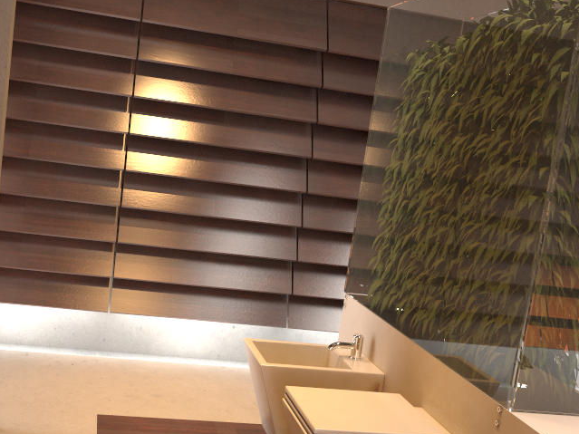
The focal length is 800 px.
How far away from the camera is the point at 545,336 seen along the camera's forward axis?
2065 mm

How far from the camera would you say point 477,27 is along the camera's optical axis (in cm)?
253

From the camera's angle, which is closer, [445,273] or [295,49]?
[445,273]

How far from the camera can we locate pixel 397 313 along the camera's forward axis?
113 inches

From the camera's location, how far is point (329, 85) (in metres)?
4.34

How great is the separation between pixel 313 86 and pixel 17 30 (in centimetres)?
153

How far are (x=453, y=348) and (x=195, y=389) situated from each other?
5.58 ft

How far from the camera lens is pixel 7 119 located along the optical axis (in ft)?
13.4

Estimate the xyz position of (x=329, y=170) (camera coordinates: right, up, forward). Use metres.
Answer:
(0.22, 0.25, 4.46)

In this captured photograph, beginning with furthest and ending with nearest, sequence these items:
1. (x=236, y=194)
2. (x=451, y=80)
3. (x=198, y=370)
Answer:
1. (x=236, y=194)
2. (x=198, y=370)
3. (x=451, y=80)

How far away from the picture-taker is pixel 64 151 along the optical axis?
4.09 meters

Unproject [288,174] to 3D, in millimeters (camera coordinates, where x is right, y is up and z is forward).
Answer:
(-6, 230, 4389)

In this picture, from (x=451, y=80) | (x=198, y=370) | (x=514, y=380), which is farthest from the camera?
(x=198, y=370)

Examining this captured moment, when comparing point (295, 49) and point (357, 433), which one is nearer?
point (357, 433)

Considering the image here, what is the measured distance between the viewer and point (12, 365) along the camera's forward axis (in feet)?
12.2

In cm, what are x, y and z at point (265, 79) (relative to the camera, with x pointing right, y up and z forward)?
(-13, 72, 427)

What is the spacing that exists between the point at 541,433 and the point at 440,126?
1.13 metres

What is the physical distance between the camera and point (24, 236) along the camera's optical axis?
414cm

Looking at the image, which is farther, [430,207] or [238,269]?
[238,269]

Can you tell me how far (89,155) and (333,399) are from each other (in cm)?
225

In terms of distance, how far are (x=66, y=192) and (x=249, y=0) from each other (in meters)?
1.39

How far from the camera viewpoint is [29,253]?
4117 mm

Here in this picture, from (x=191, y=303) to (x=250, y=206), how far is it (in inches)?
24.5
